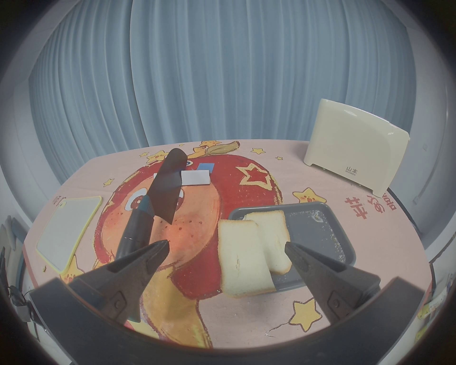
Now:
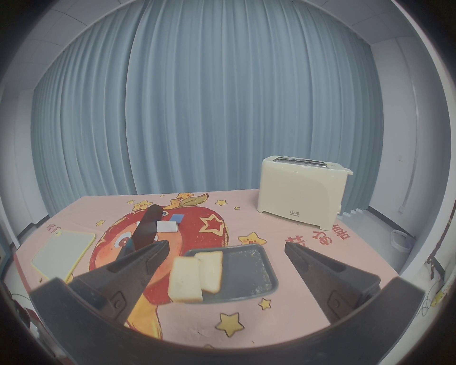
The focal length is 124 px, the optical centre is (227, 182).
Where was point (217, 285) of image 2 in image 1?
[288, 262]
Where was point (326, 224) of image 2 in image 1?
[379, 189]
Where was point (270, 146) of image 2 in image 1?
[301, 98]
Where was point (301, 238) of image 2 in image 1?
[359, 201]
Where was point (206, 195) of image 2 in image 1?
[236, 143]
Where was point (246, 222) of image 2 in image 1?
[296, 175]
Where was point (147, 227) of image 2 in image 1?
[168, 179]
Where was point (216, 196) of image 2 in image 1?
[249, 144]
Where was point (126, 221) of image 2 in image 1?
[140, 176]
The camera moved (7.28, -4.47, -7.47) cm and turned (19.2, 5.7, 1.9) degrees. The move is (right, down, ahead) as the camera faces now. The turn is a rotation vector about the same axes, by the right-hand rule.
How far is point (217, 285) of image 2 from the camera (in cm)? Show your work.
Same point in image 1: (288, 262)
Lens distortion: too large to triangulate
Depth ≈ 15.5 cm
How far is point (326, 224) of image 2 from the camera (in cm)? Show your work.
Same point in image 1: (379, 189)
Lens distortion: too large to triangulate
Depth ≈ 25.6 cm
